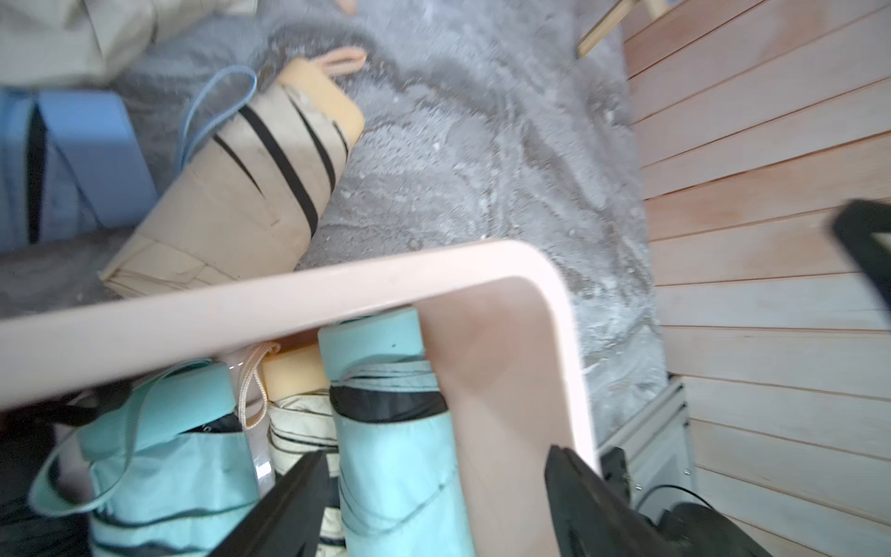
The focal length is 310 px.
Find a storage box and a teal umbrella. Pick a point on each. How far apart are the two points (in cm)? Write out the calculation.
Storage box: at (337, 289), depth ≈ 7.2 cm
Teal umbrella: at (392, 482), depth ≈ 13.4 cm
Offset across the image ≈ 7.8 cm
Depth offset = 13.4 - 7.2 = 6.2 cm
Straight-line distance = √(offset across the image² + depth offset²) = √(7.8² + 6.2²) = 10.0 cm
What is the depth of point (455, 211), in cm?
27.2
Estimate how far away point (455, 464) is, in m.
0.164
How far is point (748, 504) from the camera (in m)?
0.478
